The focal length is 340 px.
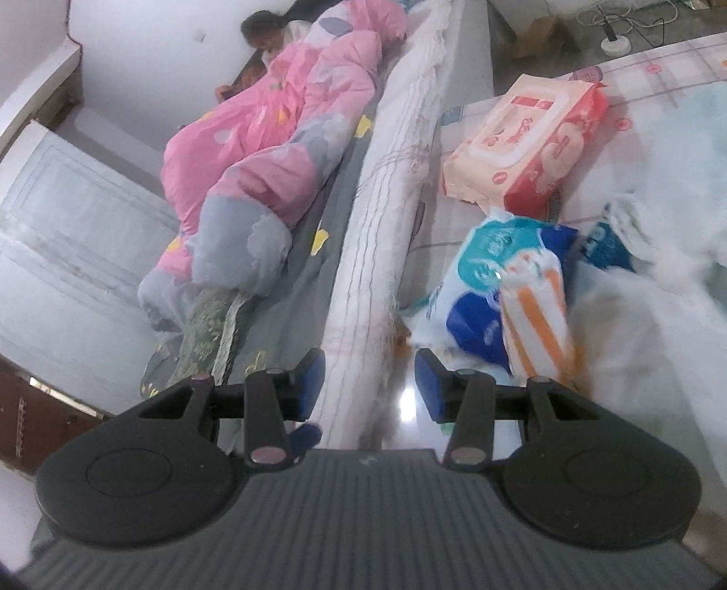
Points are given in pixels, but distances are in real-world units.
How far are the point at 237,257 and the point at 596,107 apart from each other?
0.54m

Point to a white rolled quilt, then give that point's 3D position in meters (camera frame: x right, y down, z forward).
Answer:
[386,204], at (0.018, -0.086, 0.385)

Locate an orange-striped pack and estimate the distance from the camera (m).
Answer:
(536,318), 0.150 m

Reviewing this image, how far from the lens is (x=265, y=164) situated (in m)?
0.55

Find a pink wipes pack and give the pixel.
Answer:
(527, 150)

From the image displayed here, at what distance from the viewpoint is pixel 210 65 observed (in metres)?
1.91

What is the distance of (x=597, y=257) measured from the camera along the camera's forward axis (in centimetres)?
21.3

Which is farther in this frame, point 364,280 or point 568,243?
point 364,280

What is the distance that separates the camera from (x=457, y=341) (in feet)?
0.75

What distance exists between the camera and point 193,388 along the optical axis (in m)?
0.08

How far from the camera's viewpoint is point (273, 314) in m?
0.55

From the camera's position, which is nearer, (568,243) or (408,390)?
(568,243)

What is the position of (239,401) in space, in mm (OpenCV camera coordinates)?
(-35, 32, 81)

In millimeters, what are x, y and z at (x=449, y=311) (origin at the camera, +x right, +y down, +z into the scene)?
(56, 22, 238)

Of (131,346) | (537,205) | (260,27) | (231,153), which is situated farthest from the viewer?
(131,346)

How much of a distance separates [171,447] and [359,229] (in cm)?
35.7

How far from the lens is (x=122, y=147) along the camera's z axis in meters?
2.67

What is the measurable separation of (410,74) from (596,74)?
371 millimetres

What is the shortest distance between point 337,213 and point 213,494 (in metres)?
0.49

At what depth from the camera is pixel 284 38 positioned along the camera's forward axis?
145.4 centimetres
